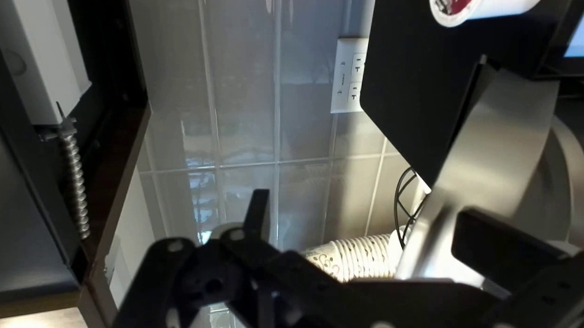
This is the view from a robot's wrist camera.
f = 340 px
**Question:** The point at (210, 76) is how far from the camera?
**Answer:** It's roughly 20.0 inches from the lens.

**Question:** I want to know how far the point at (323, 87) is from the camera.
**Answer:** I'd say 22.0 inches.

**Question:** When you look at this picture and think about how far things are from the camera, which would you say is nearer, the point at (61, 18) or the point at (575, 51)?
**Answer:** That would be the point at (575, 51).

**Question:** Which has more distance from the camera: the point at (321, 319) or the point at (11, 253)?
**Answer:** I'd go with the point at (11, 253).

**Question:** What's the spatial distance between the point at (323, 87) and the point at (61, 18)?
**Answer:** I'd say 15.2 inches.

